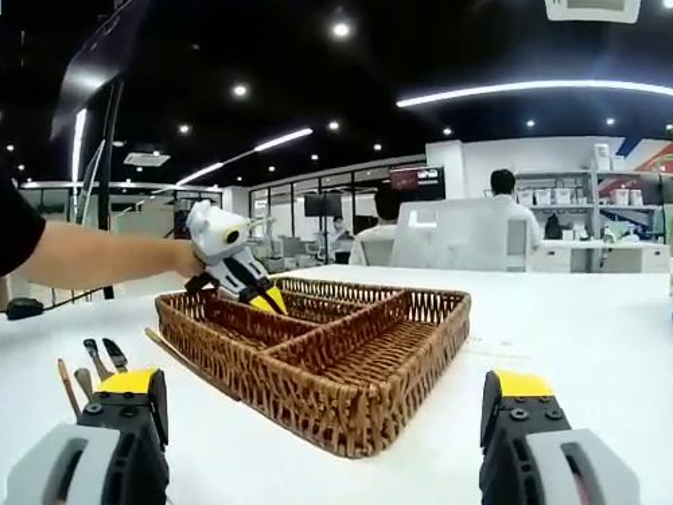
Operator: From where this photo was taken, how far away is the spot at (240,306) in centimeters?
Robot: 33.8
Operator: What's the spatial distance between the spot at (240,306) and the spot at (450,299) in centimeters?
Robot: 26.9
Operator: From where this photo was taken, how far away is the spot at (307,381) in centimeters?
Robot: 15.2
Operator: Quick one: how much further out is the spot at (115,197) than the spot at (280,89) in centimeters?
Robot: 119.5
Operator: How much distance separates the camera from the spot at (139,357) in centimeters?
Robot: 26.4
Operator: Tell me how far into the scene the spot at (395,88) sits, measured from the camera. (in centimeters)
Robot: 314.5
